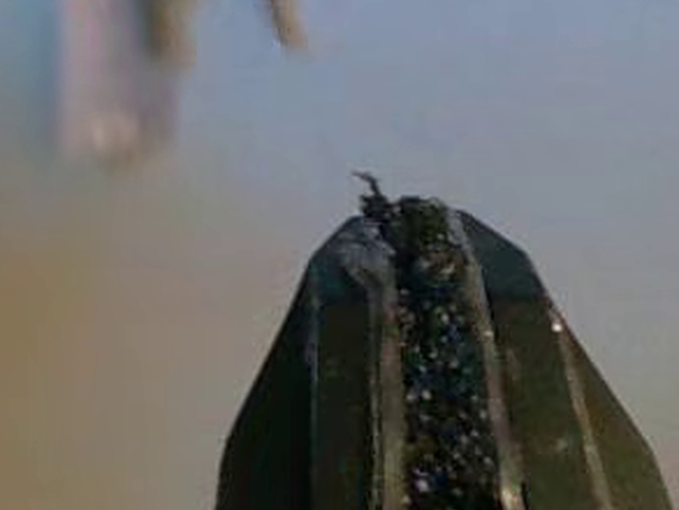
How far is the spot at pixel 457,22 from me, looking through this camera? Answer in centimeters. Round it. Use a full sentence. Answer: Measured from the camera, the spot at pixel 457,22 is 40 centimeters away.
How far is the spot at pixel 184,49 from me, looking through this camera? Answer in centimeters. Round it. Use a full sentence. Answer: Measured from the camera, the spot at pixel 184,49 is 40 centimeters away.
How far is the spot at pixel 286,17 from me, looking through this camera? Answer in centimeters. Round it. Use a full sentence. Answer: Measured from the camera, the spot at pixel 286,17 is 40 centimeters away.
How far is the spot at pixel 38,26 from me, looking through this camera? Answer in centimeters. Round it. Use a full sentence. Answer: Measured from the camera, the spot at pixel 38,26 is 40 centimeters away.
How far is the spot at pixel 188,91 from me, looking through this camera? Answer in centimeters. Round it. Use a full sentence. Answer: Measured from the camera, the spot at pixel 188,91 is 41 centimeters away.
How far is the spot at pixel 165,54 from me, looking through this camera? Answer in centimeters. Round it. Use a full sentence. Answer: Measured from the camera, the spot at pixel 165,54 is 40 centimeters away.
